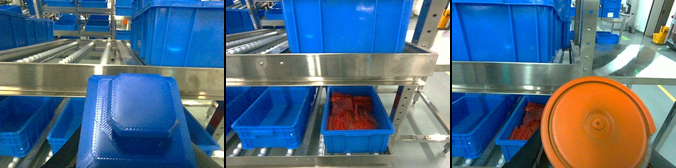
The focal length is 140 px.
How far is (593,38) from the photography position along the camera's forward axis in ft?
1.59

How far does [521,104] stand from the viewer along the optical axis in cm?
95.4

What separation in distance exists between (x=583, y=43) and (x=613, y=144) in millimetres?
471

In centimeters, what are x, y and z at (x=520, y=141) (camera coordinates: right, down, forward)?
(-21.1, 24.9, 64.1)

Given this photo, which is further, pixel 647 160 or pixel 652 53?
pixel 652 53

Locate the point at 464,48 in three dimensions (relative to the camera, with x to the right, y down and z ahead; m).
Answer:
(-0.278, -0.105, 0.379)

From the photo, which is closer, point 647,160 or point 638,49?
point 647,160

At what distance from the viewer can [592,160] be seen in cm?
6.1

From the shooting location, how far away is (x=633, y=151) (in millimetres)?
63

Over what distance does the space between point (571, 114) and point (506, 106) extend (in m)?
1.11

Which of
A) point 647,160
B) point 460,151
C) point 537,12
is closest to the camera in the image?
point 647,160

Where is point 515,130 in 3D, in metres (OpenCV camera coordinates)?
(-0.287, 0.243, 0.792)

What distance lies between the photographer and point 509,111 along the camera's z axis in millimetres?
1109

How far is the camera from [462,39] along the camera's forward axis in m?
0.36

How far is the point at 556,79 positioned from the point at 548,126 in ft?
1.12

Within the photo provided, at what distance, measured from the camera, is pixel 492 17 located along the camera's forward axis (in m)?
0.34

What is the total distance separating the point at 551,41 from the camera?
15.80 inches

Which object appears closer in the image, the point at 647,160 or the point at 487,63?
the point at 647,160

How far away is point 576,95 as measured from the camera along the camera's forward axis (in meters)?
0.07

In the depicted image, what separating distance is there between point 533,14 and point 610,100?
0.35 m

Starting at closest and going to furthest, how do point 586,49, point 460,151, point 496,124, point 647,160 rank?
point 647,160 < point 586,49 < point 460,151 < point 496,124
